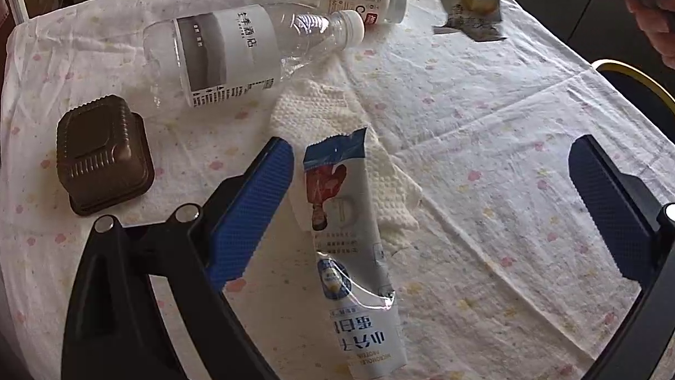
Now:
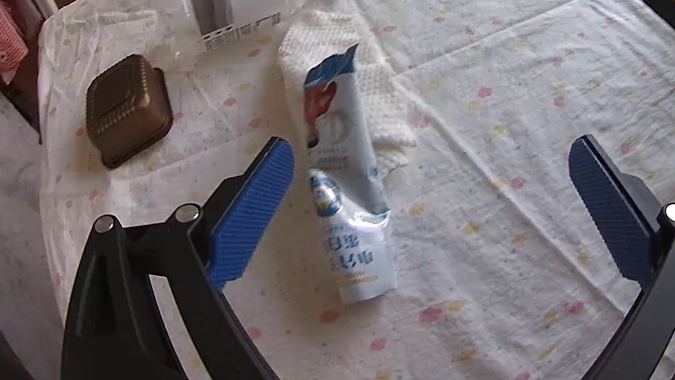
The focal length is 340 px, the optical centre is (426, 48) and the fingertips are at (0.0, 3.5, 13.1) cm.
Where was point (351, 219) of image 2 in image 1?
[361, 301]
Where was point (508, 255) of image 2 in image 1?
[502, 328]
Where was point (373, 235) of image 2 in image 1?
[383, 316]
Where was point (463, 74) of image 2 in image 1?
[453, 158]
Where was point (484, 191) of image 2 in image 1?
[477, 270]
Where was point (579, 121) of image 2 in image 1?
[561, 203]
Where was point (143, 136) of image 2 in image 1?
[120, 188]
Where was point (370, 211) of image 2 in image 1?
[377, 293]
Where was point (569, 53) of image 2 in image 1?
[550, 138]
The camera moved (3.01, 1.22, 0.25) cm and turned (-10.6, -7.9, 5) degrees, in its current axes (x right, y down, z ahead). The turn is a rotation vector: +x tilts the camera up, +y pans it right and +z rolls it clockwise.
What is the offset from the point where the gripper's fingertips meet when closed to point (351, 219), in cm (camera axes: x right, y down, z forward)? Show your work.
Same point in image 1: (361, 301)
Lens distortion: noticeable, but triangulation still works here
Corrected for the turn = (361, 301) rotated by (10.6, 7.9, -5) degrees = (430, 214)
Disparity in x = 430 − 351 = 79 px
Pixels from centre = 430 − 426 = 4 px
Depth = (focal length × move right − pixels from centre × move ahead) / disparity = (340 × 3.01 − 4 × 0.25) / 79 = (1023.4 − 1) / 79 = 1022.4 / 79 = 12.9 cm
Right of the camera ≈ -3.2 cm
Down from the camera ≈ 7.3 cm
Offset = (right, down, depth) − fingertips = (-3.2, 7.3, 12.9) − (0.0, 3.5, 13.1) = (-3.2, 3.8, -0.2) cm
If I closed now, would that point be between the fingertips? no
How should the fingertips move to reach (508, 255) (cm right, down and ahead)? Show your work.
Same point in image 1: (502, 328)
Lens distortion: too large to triangulate
Depth ≈ 14.9 cm
Right of the camera ≈ 4.3 cm
Down from the camera ≈ 10.7 cm
Offset = (right, down, depth) − fingertips = (4.3, 10.7, 14.9) − (0.0, 3.5, 13.1) = (4.3, 7.2, 1.8) cm
If I closed now, would that point be between the fingertips? no
